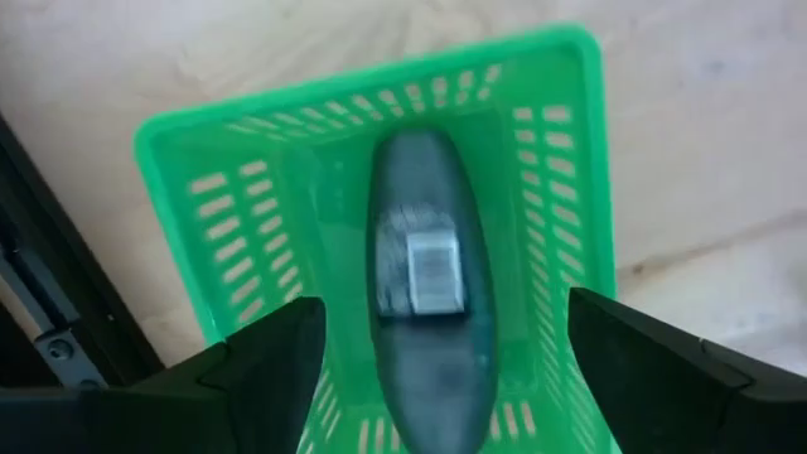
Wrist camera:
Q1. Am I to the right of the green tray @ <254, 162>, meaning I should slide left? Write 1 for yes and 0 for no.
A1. 1

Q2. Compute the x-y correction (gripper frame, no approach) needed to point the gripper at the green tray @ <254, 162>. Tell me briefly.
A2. You'd move 6.8 cm left and 2.7 cm up.

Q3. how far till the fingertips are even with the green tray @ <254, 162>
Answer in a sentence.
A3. Measured along the approach axis, the fingertips are short of the green tray @ <254, 162> by 5.6 cm.

